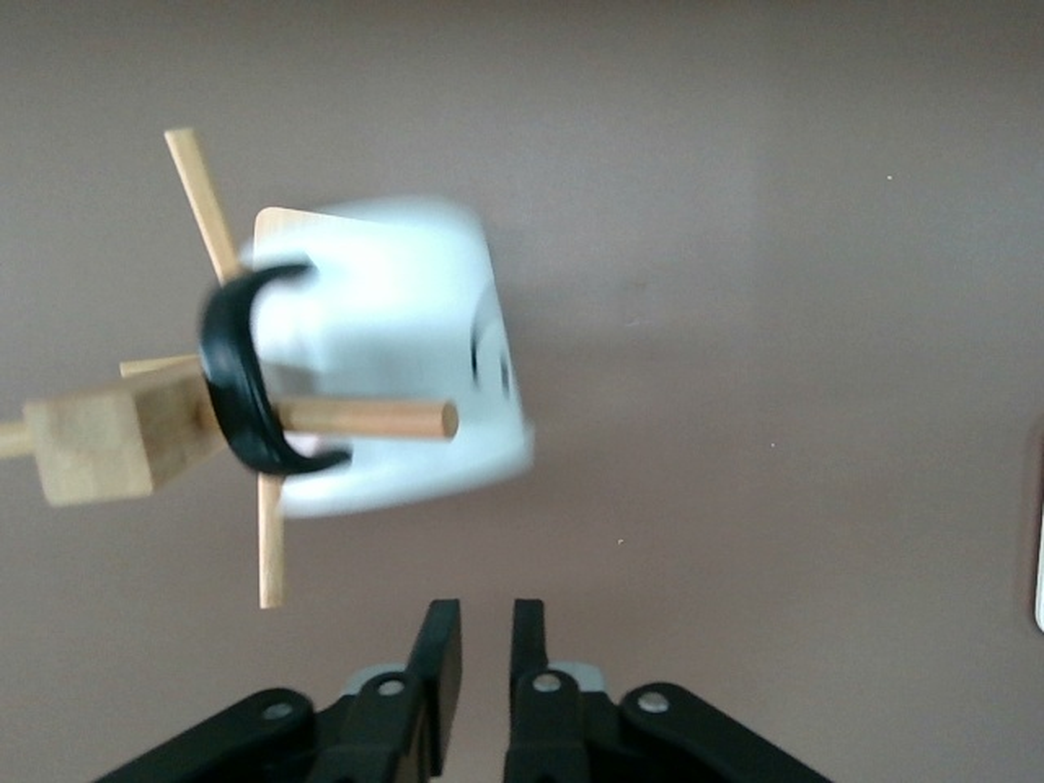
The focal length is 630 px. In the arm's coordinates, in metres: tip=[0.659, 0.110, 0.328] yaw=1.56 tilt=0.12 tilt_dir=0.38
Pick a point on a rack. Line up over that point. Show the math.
Rack: pixel (98, 442)
Where the gripper would land: (494, 396)
Error right in the picture ~ -0.093 m
Error up in the picture ~ 0.054 m (as if seen from straight overhead; perspective puts the point's pixel below the landing spot)
Picture right, in the arm's axes = (cos(yaw), sin(yaw)) = (cos(1.56), sin(1.56)) = (0.011, 1.000)
Picture up, in the arm's axes = (-sin(yaw), cos(yaw)) = (-1.000, 0.011)
Move = error right * picture right + error up * picture up = -0.093 * (0.011, 1.000) + 0.054 * (-1.000, 0.011) = (-0.055, -0.092) m
Goal = tip + move = (0.659, 0.110) + (-0.055, -0.092) = (0.604, 0.018) m
Length of the move = sqrt((-0.055)**2 + (-0.092)**2) = 0.107 m
Lined up before moving (within 0.02 m)? 0.107 >= 0.02, so no
